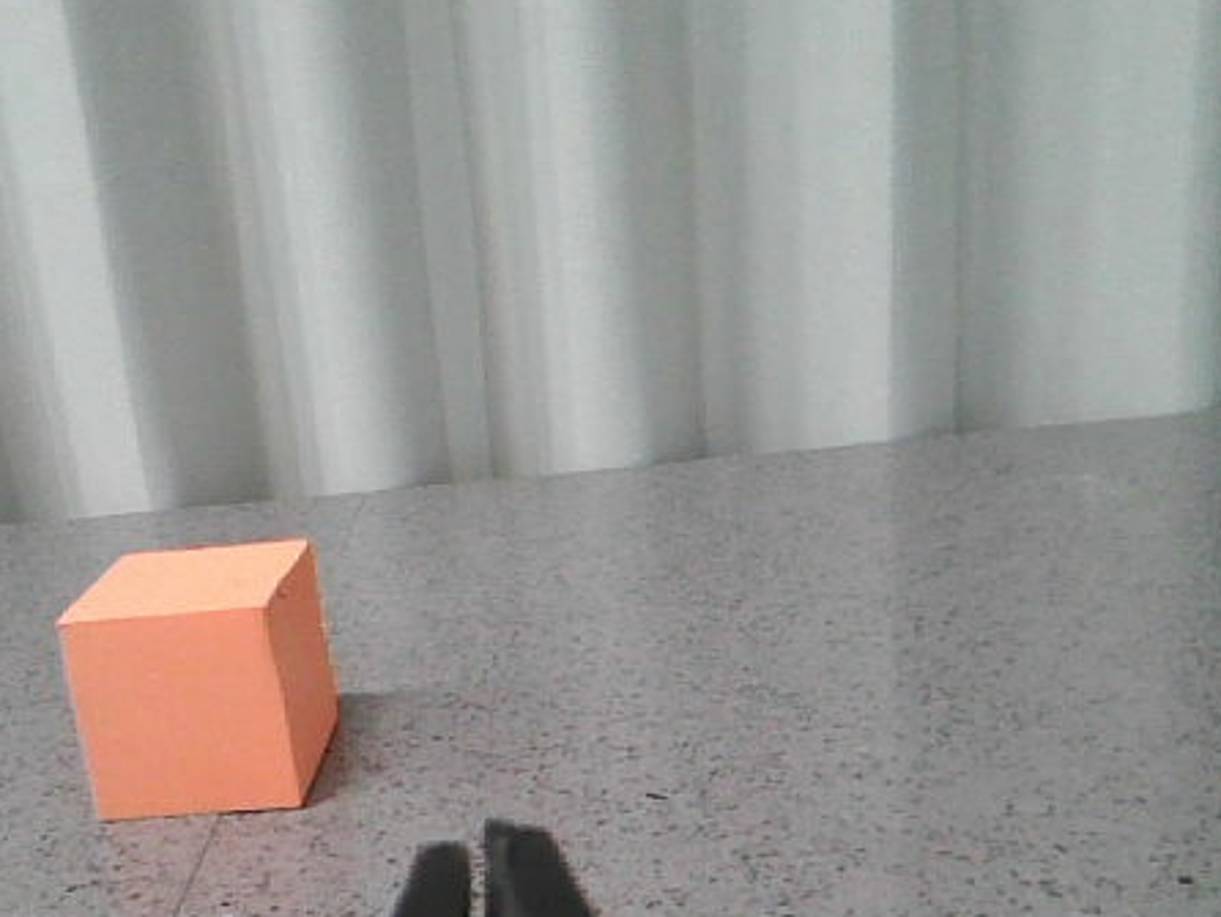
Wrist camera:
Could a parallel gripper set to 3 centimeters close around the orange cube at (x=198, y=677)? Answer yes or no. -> No
